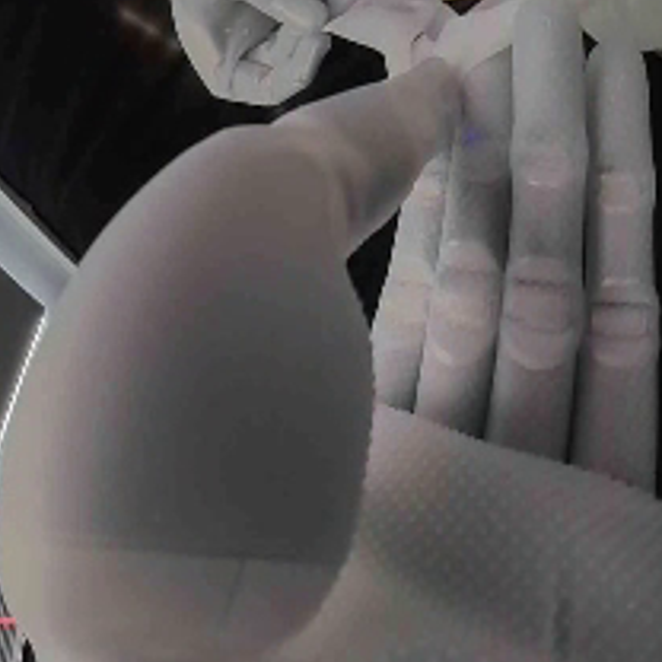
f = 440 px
In camera coordinates, the point at <198, 119> has a depth of 101.5cm.
In camera coordinates, the point at <33, 272> has a depth of 108.3cm.
In camera coordinates, the point at <97, 170> has a depth of 106.1cm.
In camera coordinates, the point at <68, 112> has a depth of 95.1cm.
In camera coordinates, the point at <23, 224> has a depth of 106.3cm.
In camera coordinates, the point at <33, 310> has a depth of 108.7cm.
